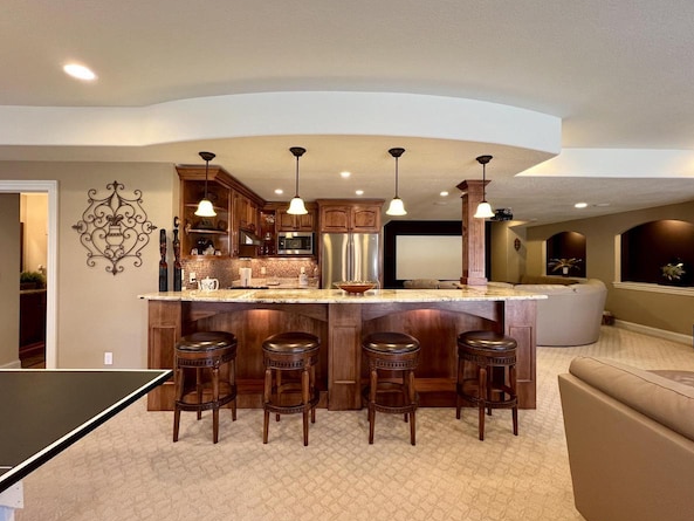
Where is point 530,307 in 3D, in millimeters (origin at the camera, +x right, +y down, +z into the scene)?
(1638, 415, 2954)

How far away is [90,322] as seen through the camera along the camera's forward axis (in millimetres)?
3148

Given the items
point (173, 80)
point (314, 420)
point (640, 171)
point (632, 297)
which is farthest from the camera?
point (632, 297)

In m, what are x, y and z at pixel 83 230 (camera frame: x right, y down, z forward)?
(-2.52, -0.29, 3.15)

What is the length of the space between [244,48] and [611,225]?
764 cm

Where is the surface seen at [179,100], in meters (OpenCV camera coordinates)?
(-1.29, -1.24, 2.52)

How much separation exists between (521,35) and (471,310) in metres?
2.05

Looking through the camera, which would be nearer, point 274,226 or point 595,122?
point 595,122

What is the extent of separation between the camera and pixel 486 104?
8.19ft

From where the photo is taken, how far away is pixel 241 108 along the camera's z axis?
242cm

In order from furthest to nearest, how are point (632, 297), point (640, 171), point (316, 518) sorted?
point (632, 297) > point (640, 171) > point (316, 518)

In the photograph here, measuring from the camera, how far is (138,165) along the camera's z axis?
318 cm

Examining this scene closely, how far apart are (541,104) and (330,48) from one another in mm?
1707

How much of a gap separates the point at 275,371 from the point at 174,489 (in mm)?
1149

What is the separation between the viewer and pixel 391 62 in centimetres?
202

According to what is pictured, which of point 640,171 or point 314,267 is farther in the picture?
point 314,267

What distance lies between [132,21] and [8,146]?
6.56ft

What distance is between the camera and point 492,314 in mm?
2992

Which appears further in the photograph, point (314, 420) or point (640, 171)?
point (640, 171)

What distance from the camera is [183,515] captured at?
5.66ft

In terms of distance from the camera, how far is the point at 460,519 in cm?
171

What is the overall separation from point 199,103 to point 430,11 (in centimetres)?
176

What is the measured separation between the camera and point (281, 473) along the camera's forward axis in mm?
2057
